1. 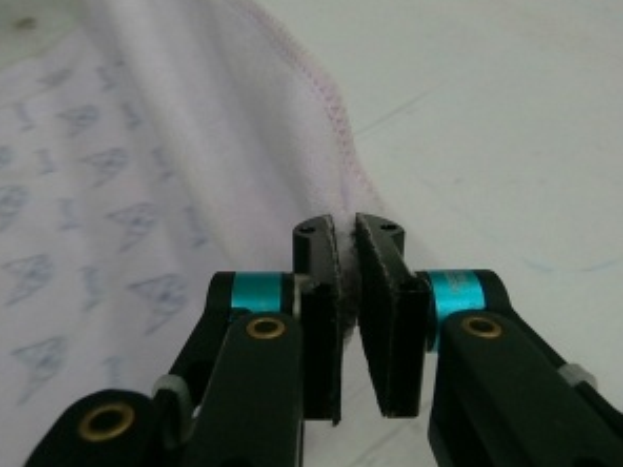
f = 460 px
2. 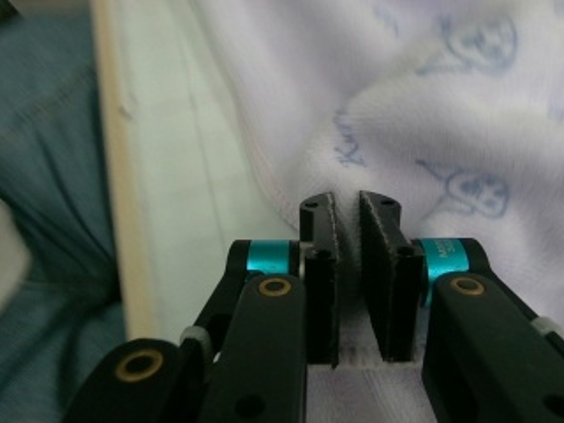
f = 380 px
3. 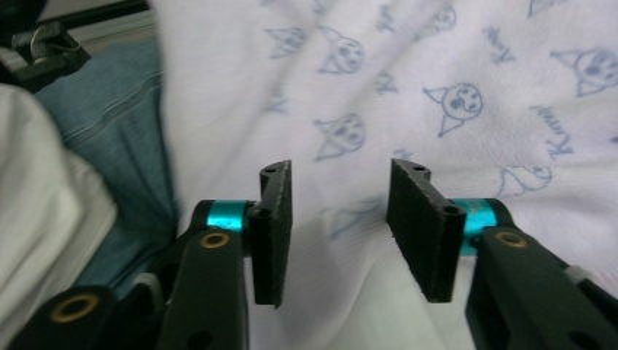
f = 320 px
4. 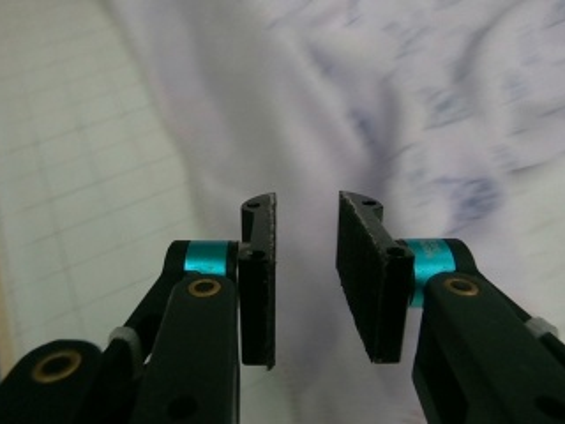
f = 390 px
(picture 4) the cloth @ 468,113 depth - 8.6 inches
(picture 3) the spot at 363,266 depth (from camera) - 5.0 inches
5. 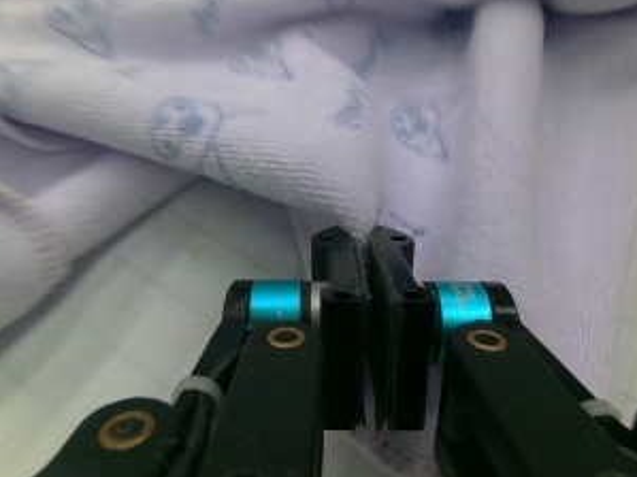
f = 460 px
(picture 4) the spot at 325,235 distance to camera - 7.0 inches
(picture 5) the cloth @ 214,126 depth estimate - 4.4 inches
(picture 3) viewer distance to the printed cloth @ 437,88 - 7.1 inches
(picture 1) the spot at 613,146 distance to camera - 9.3 inches
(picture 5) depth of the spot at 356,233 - 4.3 inches
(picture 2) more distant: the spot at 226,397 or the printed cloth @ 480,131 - the printed cloth @ 480,131
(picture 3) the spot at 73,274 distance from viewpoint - 9.3 inches
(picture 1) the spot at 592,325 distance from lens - 7.4 inches
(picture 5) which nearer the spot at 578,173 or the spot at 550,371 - the spot at 550,371
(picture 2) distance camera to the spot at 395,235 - 3.2 inches
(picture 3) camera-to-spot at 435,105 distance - 7.0 inches
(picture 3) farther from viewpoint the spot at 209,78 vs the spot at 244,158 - the spot at 209,78
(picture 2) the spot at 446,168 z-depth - 4.5 inches
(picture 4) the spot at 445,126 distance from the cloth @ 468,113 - 0.7 inches
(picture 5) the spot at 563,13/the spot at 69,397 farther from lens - the spot at 563,13
